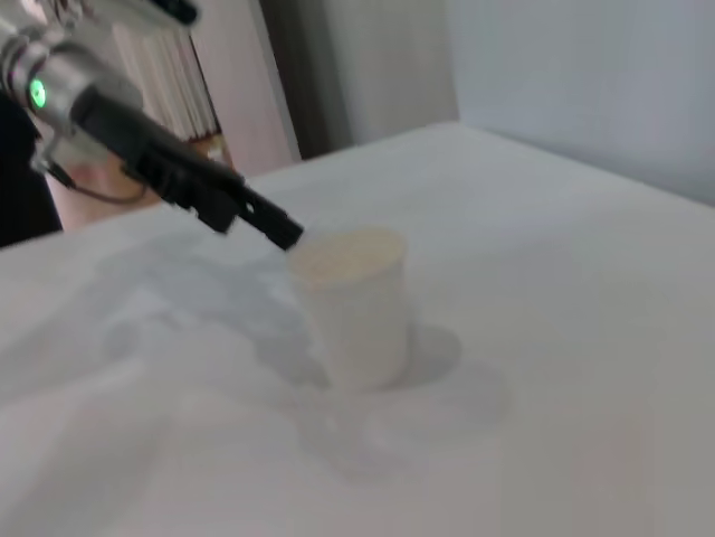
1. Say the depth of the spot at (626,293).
Approximately 45.0 cm
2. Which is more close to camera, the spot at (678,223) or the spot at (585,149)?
The spot at (678,223)
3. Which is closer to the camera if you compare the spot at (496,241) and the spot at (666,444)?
The spot at (666,444)
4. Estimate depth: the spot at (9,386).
Approximately 48.6 cm
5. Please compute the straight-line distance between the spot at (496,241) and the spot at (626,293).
Approximately 12.9 cm
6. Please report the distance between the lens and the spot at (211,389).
Approximately 44.0 cm
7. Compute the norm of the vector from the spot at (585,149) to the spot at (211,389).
Approximately 42.5 cm
